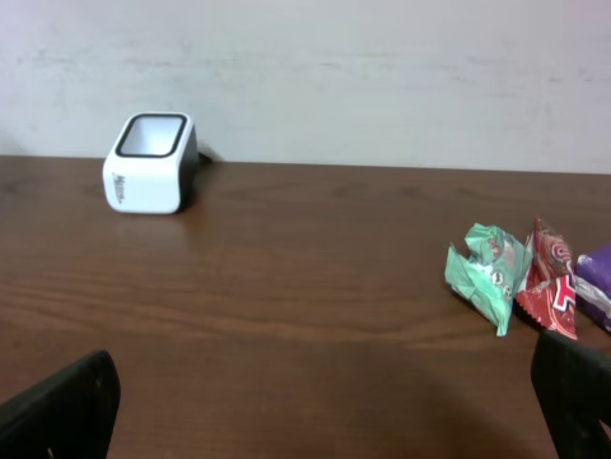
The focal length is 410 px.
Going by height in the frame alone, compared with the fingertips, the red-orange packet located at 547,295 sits higher.
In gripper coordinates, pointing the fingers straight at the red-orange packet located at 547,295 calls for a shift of 176 mm right and 104 mm down.
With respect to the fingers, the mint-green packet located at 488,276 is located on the right.
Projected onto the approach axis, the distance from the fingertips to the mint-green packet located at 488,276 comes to 210 mm.
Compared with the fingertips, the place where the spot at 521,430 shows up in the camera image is lower.
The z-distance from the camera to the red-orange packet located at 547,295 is 311 mm.
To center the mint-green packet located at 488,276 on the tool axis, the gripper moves 137 mm right and 99 mm down.
